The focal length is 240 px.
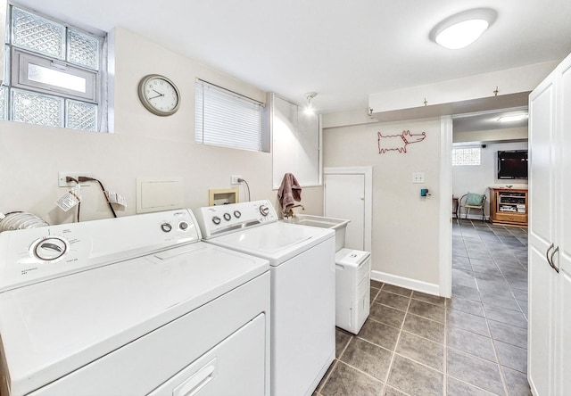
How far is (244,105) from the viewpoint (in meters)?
2.37

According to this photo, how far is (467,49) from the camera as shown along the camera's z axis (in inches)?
67.3

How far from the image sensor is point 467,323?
2213mm

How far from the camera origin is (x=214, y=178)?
1.97 m

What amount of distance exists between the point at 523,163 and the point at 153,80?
8.62m

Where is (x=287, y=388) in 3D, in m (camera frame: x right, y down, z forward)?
(0.01, 1.01, 1.27)

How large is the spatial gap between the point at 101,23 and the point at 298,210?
2.26m

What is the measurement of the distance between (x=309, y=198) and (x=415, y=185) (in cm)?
129

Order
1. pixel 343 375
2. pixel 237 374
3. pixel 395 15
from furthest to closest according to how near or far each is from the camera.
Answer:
1. pixel 343 375
2. pixel 395 15
3. pixel 237 374

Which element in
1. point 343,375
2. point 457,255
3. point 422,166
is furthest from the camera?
point 457,255

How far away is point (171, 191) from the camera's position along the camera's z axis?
1.68 m

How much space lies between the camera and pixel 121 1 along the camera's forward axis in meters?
1.26

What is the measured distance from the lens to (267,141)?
255 centimetres

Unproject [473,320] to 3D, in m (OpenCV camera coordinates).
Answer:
(1.76, 1.15, 2.26)

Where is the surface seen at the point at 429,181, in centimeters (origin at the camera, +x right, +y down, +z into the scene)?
(166, -19, 277)

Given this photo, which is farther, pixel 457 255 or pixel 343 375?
pixel 457 255

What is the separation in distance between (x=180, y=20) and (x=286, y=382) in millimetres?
2109

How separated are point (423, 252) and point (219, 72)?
289 cm

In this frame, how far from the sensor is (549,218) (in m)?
1.23

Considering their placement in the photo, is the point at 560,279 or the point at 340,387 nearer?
the point at 560,279

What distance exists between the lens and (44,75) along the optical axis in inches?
52.1

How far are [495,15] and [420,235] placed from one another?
2152 mm
